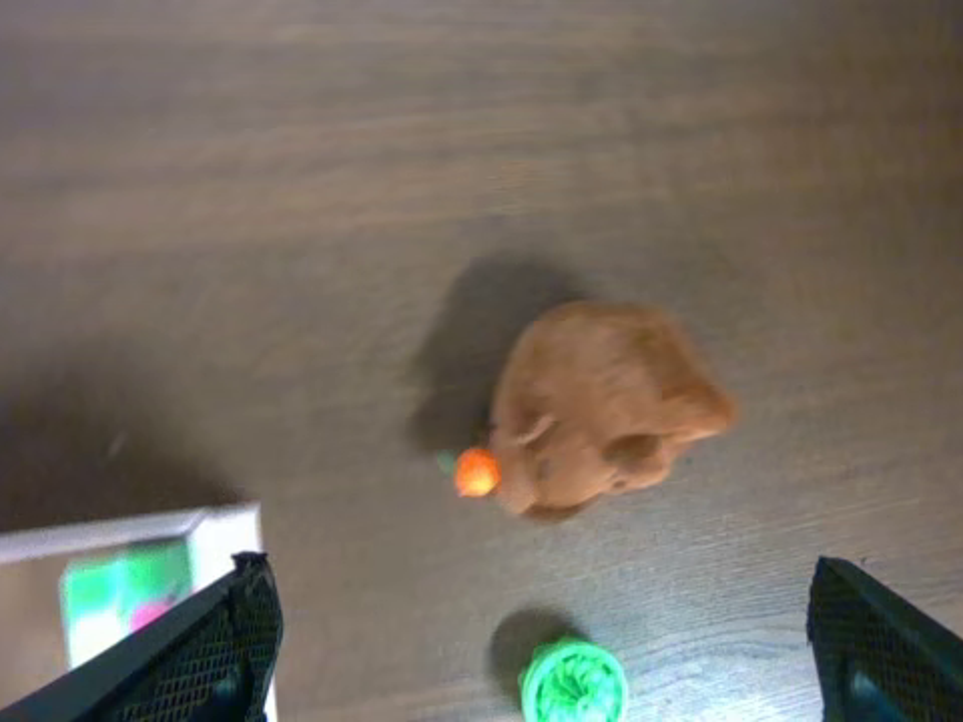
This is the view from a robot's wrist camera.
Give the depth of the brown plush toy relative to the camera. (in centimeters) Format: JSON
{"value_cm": 29.3}
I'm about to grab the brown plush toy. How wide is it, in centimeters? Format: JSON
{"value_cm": 10.9}
